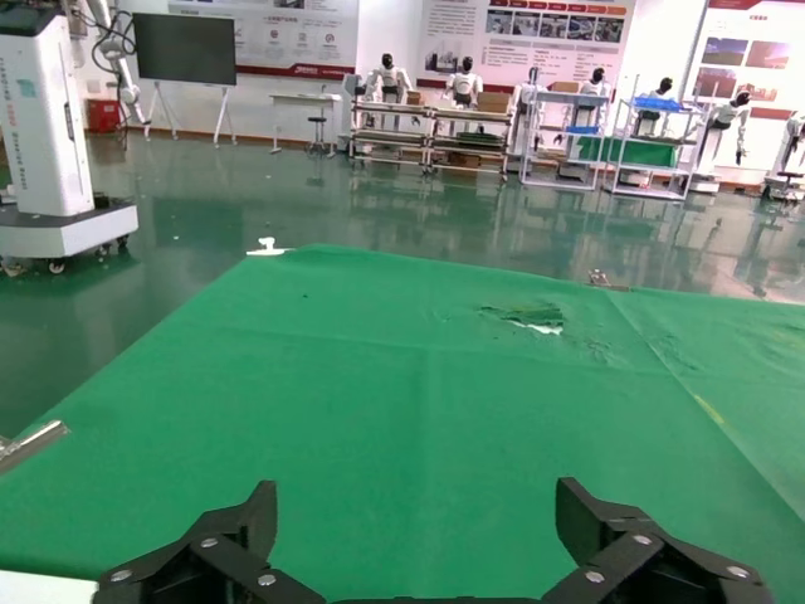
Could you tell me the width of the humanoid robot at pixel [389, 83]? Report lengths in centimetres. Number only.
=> 44
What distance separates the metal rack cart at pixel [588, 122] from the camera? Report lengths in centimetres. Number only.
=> 515
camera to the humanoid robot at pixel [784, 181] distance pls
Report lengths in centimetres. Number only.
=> 506
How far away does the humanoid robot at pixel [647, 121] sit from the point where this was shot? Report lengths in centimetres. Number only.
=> 506
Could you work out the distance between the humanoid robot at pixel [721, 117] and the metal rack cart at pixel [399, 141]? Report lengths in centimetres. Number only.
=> 336
